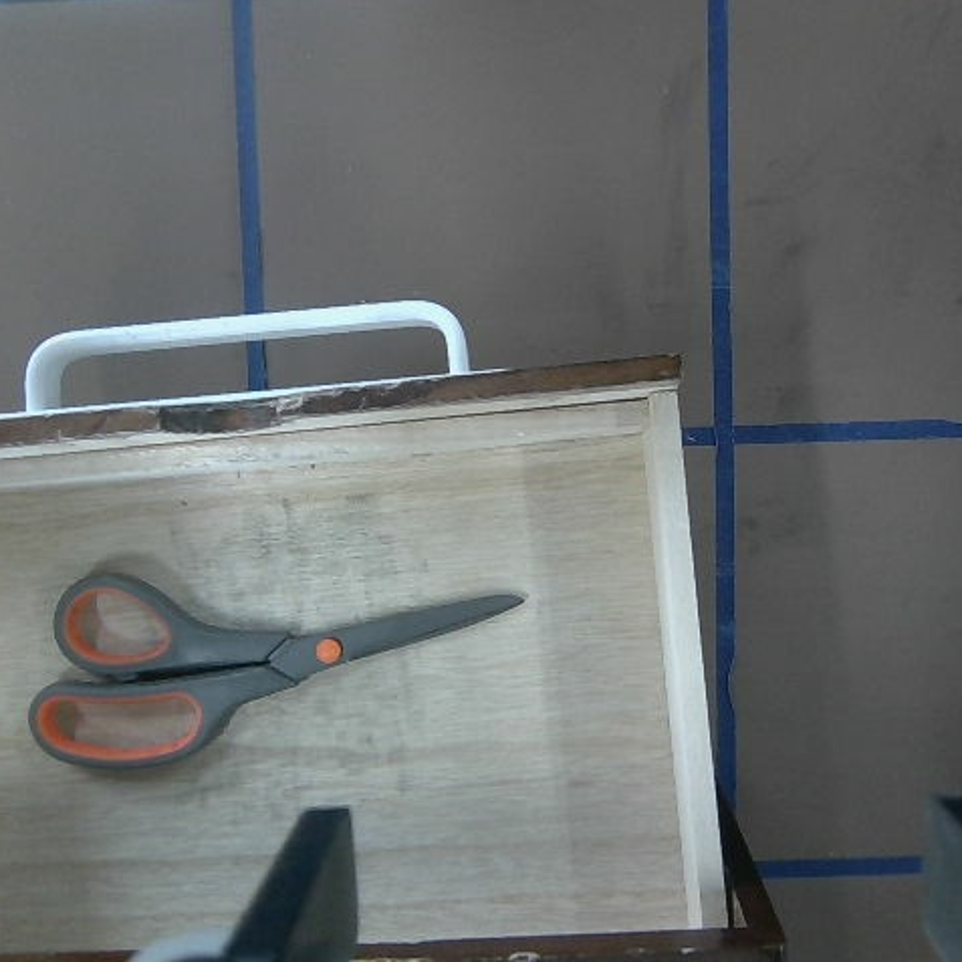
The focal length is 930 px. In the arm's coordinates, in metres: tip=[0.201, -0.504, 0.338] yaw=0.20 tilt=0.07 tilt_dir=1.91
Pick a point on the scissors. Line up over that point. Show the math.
Scissors: pixel (180, 670)
Spot straight below the gripper: (600, 607)
Error right in the picture ≈ -0.169 m
Error up in the picture ≈ -0.021 m
Picture right, in the arm's axes = (cos(yaw), sin(yaw)) = (cos(0.20), sin(0.20)) = (0.980, 0.199)
Picture up, in the arm's axes = (-sin(yaw), cos(yaw)) = (-0.199, 0.980)
Move = error right × picture right + error up × picture up = -0.169 × (0.980, 0.199) + (-0.021) × (-0.199, 0.980) = (-0.161, -0.054) m
Target = tip + move = (0.201, -0.504) + (-0.161, -0.054) = (0.040, -0.558) m
Length of the move = √((-0.161)² + (-0.054)²) = 0.170 m
Lined up already (within 0.02 m)? 0.170 ≥ 0.02, so no
